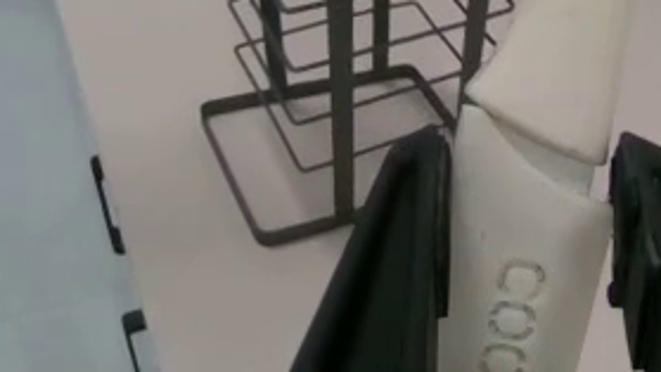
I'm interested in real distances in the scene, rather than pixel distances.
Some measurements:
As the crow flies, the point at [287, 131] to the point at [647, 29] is twenty-nine centimetres.
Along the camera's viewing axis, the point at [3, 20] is one hundred seventy-one centimetres out.
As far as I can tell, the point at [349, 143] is forty centimetres from the camera.
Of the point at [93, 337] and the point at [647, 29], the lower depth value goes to the point at [647, 29].
